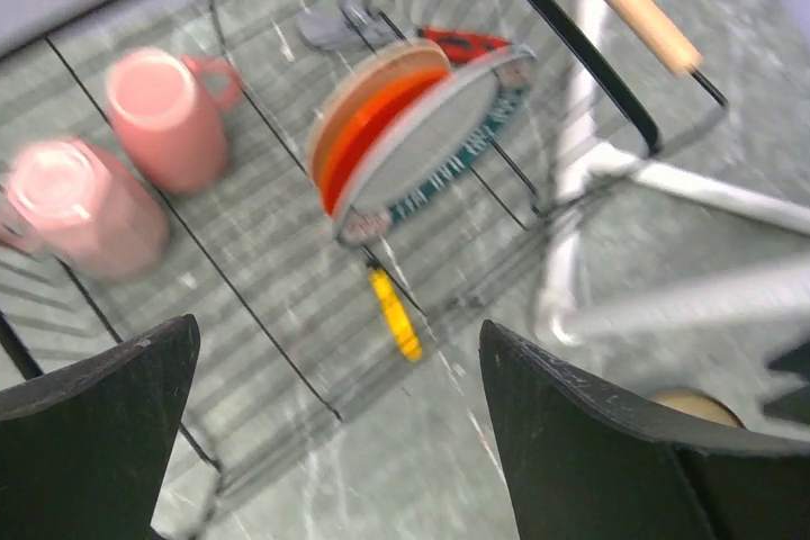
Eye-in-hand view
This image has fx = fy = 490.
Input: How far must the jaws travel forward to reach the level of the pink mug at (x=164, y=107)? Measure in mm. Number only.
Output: 218
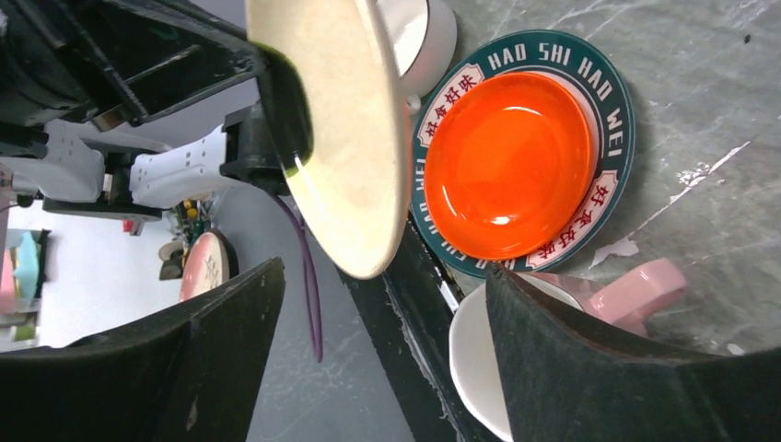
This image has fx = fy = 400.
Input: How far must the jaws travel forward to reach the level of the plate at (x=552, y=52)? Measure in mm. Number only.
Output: 211
